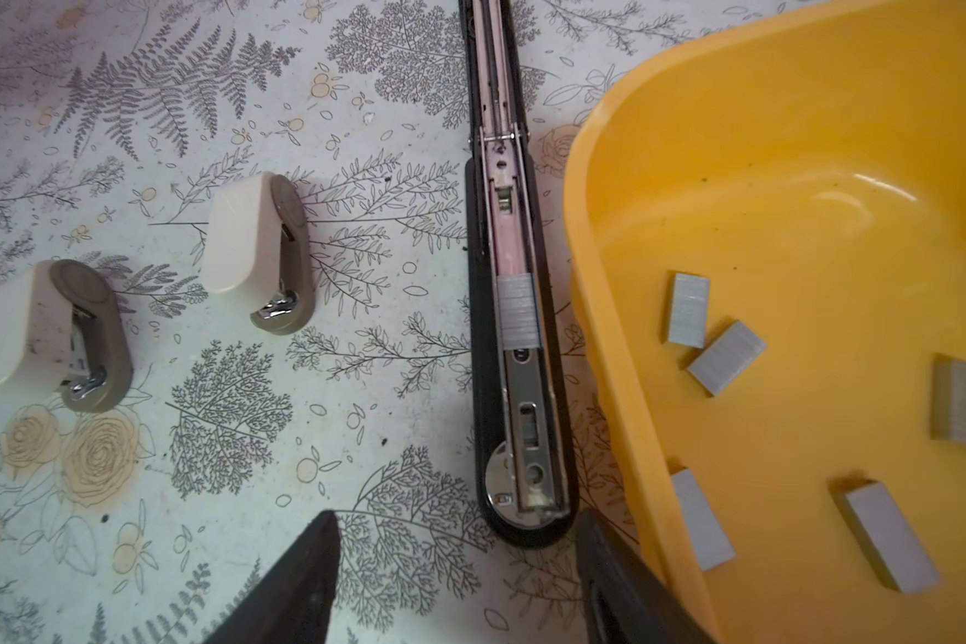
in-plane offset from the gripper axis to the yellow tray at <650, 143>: Right 7 cm; up 8 cm
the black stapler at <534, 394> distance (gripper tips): 5 cm
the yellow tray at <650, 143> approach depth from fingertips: 8 cm
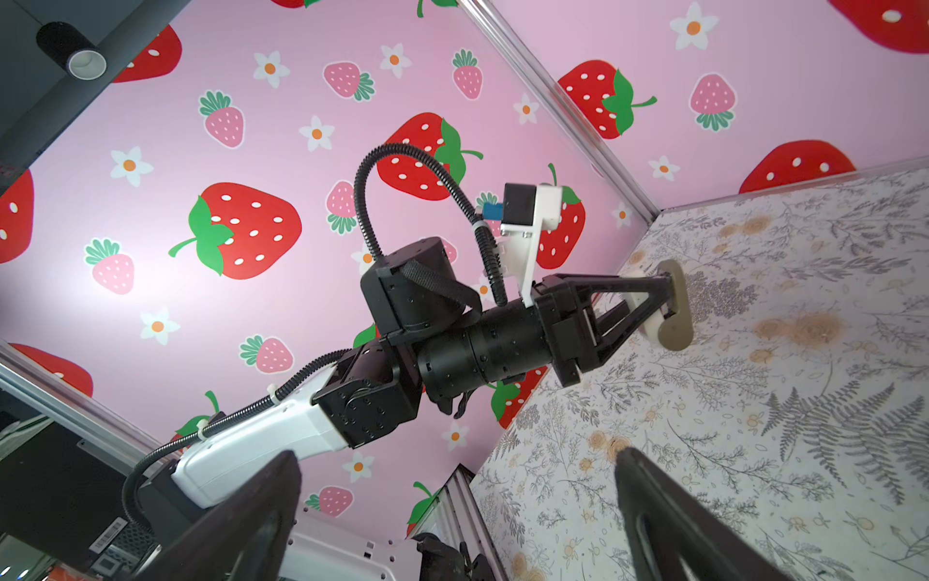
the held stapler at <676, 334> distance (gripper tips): 24 cm
